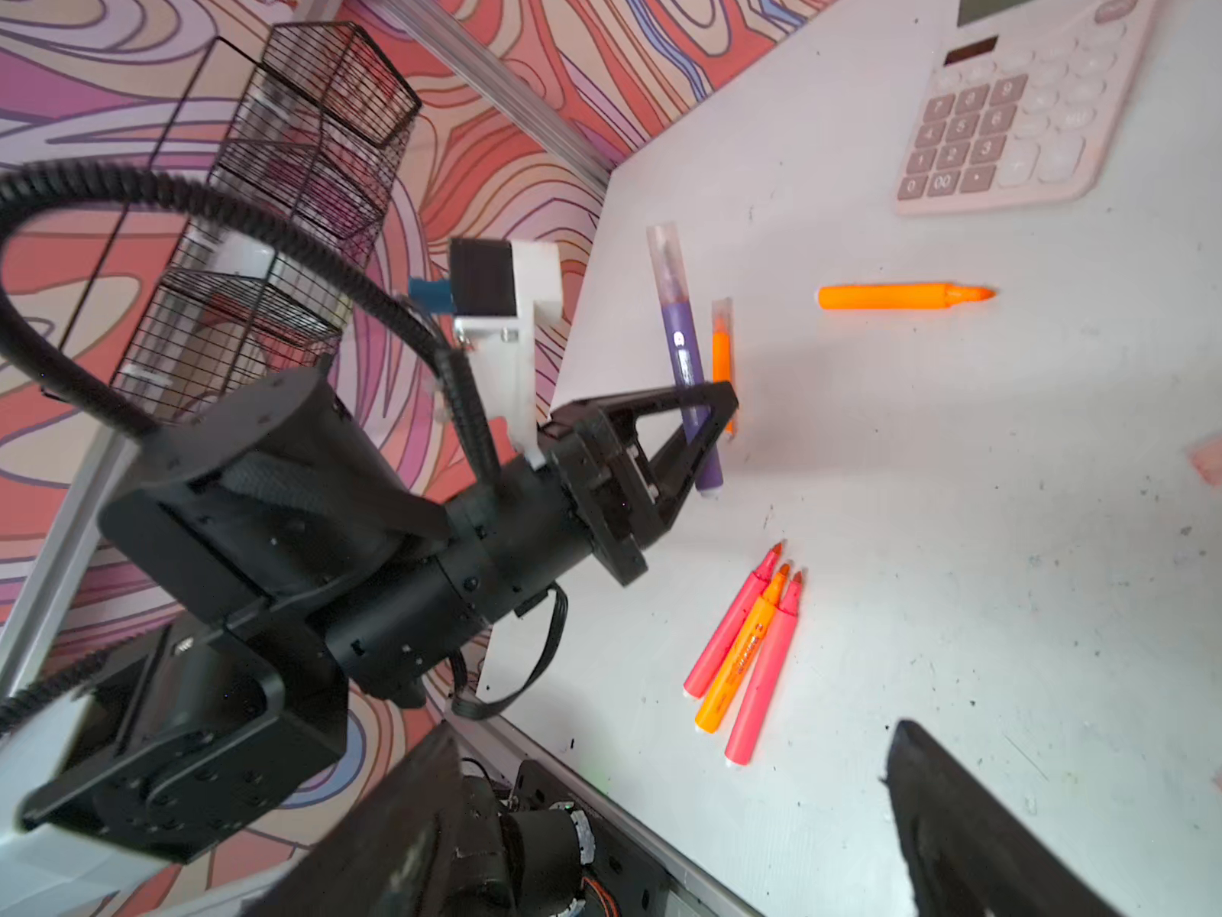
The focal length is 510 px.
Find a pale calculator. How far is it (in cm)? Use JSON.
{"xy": [1033, 71], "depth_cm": 30.4}
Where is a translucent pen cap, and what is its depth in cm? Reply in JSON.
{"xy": [667, 256], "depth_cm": 24.8}
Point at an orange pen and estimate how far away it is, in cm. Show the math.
Position in the image: (748, 641)
Opposite edges: (703, 730), (788, 564)
Apparent span = sqrt((788 - 703)^2 + (730 - 564)^2) = 186 px
Actual span: about 11.9 cm
Depth = focal length * actual span / apparent span = 510 * 11.9 / 186 = 32.6 cm
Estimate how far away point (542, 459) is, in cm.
22.6
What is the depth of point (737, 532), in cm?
39.1
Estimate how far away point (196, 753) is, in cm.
17.3
